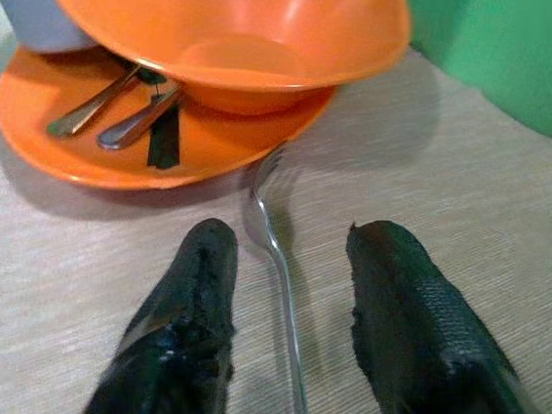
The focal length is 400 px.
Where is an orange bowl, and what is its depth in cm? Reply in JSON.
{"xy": [249, 44], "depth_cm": 26.1}
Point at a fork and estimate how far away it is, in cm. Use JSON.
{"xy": [259, 222], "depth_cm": 18.9}
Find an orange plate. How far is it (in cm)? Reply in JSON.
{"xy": [41, 86], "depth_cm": 24.2}
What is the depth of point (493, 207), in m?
0.204
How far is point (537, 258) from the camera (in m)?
0.185
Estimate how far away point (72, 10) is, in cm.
20.3
